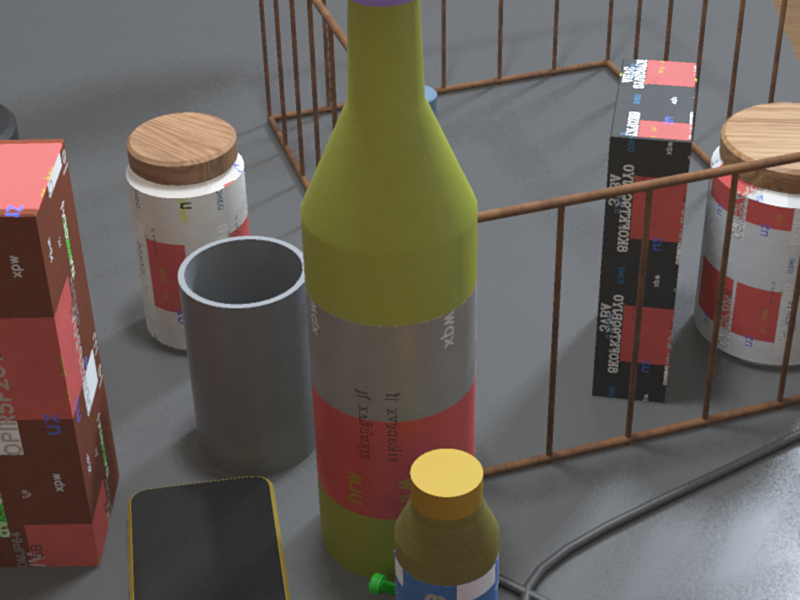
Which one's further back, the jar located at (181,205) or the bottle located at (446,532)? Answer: jar
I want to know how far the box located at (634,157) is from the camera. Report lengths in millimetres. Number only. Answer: 738
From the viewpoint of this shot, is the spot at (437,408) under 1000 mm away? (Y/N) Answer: Y.
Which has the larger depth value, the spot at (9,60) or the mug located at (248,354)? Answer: spot at (9,60)
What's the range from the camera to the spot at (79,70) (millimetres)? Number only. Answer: 1179
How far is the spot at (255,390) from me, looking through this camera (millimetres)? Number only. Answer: 745
